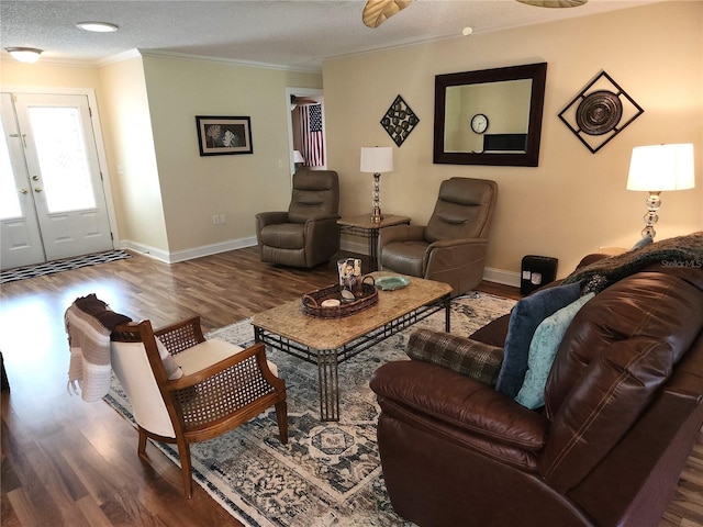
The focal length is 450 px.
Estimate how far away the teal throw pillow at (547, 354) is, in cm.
130.6
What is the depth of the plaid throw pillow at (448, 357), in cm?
163.4
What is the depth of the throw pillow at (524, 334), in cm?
138.6
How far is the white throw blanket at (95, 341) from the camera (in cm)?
164.7
